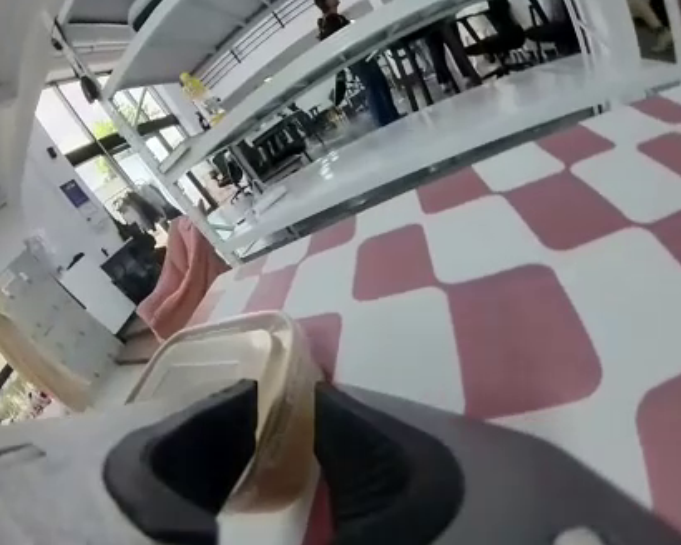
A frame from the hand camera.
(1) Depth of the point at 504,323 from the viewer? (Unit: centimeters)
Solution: The range from the camera to the point at 504,323 is 13.8 cm.
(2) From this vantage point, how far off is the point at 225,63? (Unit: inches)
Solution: From the lens, the point at 225,63 is about 193.0 in away.
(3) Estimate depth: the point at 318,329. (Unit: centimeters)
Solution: Measured from the camera, the point at 318,329 is 20.6 cm away.
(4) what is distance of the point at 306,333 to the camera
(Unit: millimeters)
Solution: Seen from the camera, the point at 306,333 lies at a depth of 210 mm.
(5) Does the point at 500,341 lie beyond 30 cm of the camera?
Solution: Nope.
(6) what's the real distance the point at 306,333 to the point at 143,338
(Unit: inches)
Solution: The straight-line distance between the point at 306,333 and the point at 143,338 is 128.7 in.
